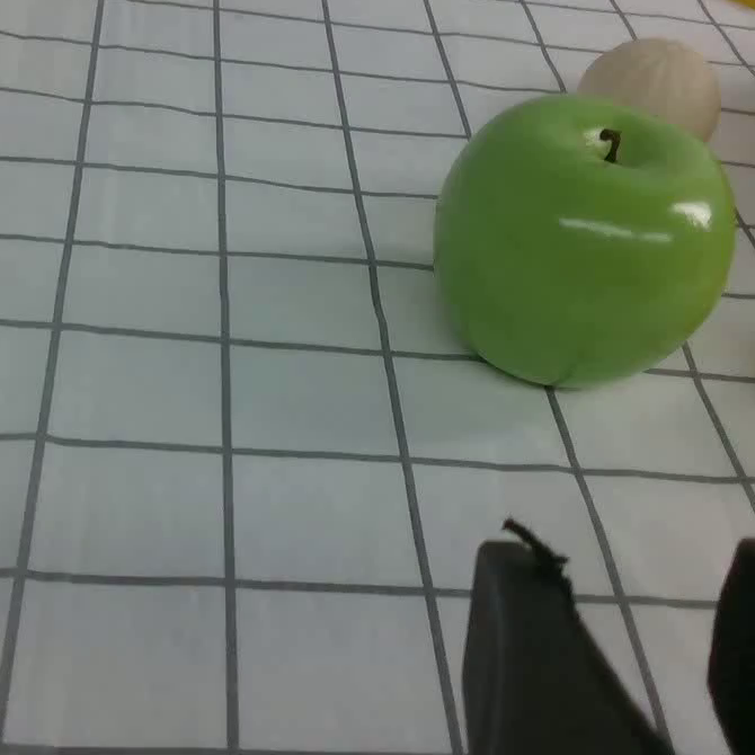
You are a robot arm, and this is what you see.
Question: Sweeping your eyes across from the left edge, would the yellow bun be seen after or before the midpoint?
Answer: After

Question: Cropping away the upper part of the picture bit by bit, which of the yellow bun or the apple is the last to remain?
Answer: The apple

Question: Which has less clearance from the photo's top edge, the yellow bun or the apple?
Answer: The yellow bun

